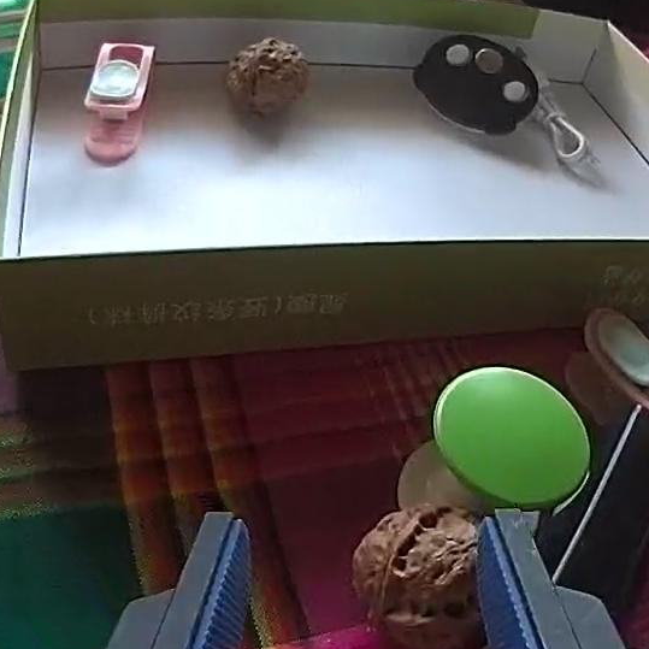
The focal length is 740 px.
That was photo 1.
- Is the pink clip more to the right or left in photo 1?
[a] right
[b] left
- [b] left
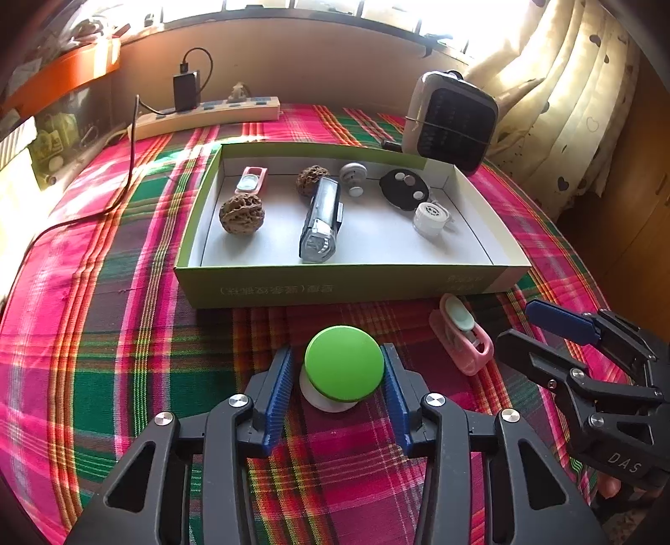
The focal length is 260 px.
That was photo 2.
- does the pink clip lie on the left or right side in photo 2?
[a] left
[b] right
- [b] right
